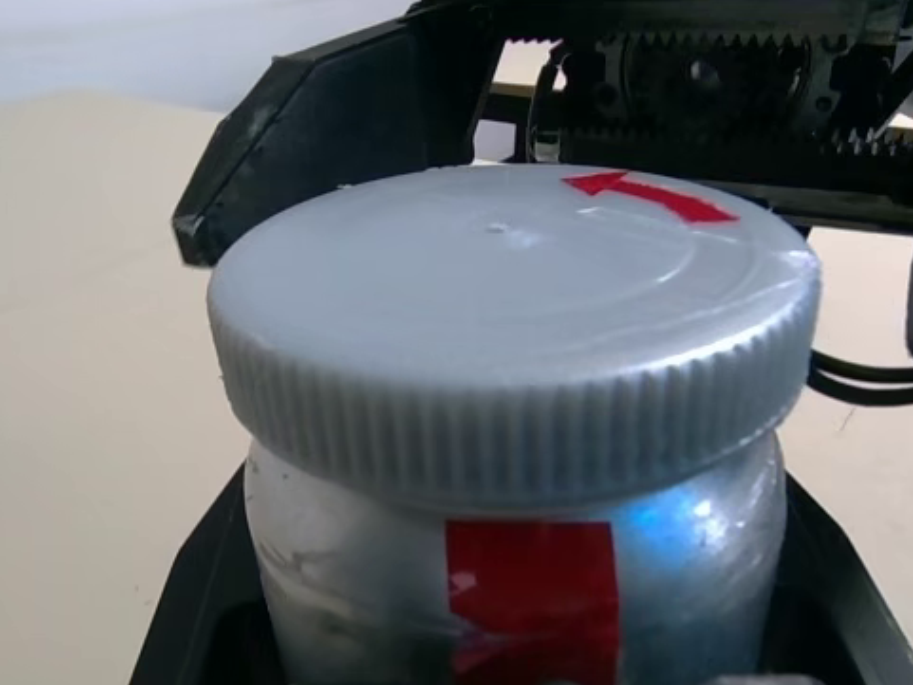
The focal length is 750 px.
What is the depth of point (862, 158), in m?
0.126
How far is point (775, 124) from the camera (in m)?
0.132
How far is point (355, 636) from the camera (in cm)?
7.4
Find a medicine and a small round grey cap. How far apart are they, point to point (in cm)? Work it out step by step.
Medicine: at (515, 384), depth: about 6.0 cm
Small round grey cap: at (509, 338), depth: about 6.4 cm
Offset across the image: about 0.4 cm
Depth offset = 6.4 - 6.0 = 0.4 cm
Straight-line distance = sqrt(offset across the image^2 + depth offset^2) = sqrt(0.4^2 + 0.4^2) = 0.6 cm
